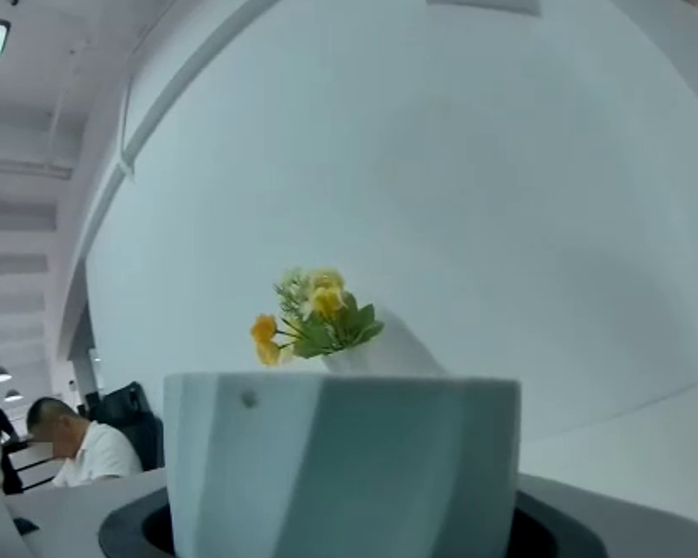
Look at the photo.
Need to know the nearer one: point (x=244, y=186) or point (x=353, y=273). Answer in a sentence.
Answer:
That's point (x=353, y=273).
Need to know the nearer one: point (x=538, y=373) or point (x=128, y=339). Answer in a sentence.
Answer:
That's point (x=538, y=373).
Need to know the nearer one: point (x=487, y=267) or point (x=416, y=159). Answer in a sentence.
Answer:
That's point (x=487, y=267).
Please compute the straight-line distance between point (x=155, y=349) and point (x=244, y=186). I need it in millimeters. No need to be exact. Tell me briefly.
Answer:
Roughly 668 mm.
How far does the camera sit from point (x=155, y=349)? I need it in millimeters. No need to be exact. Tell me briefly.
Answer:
769 mm or so.
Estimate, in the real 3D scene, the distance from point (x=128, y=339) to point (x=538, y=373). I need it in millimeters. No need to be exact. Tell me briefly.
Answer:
roughly 1388 mm
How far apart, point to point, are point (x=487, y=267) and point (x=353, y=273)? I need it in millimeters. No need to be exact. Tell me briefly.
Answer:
roughly 217 mm
